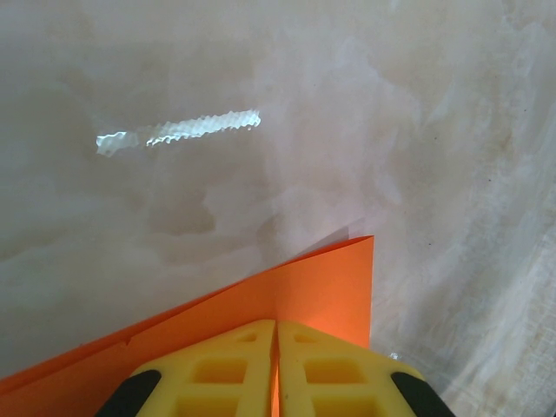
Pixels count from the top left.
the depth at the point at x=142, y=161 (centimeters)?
6.3
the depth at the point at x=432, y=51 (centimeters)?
10.7
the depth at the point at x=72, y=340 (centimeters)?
6.3
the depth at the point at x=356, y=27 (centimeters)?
8.6
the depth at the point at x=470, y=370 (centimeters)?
20.0
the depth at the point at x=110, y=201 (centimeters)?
6.1
